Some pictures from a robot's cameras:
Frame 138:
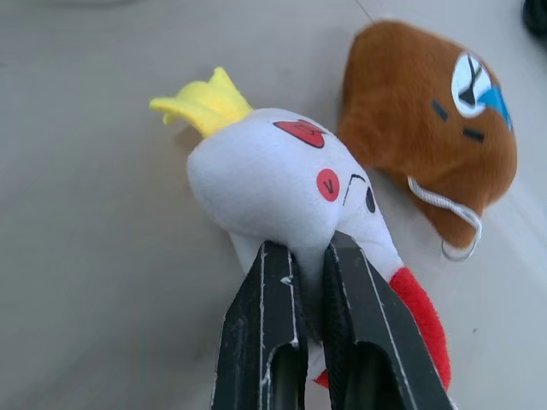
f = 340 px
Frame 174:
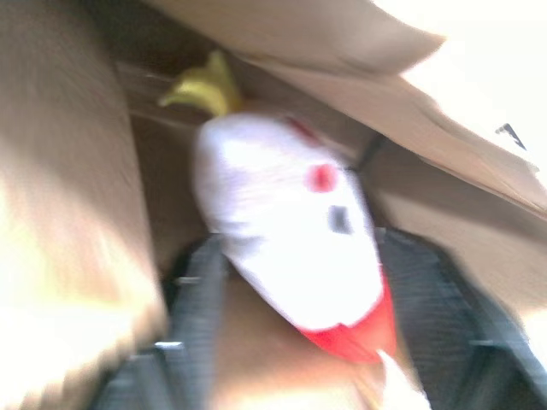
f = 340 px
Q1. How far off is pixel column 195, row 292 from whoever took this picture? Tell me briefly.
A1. It's 2.6 inches away.

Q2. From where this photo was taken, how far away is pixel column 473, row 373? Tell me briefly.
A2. Approximately 2.6 inches.

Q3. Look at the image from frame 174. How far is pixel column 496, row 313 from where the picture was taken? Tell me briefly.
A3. The camera is 2.4 inches from pixel column 496, row 313.

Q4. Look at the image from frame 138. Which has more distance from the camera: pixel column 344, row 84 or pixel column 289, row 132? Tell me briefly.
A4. Pixel column 344, row 84 is the more distant one.

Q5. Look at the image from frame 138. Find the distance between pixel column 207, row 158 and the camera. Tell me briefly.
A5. The camera is 3.2 inches from pixel column 207, row 158.

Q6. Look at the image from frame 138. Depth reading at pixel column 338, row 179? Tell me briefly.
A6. Maybe 3.6 inches.

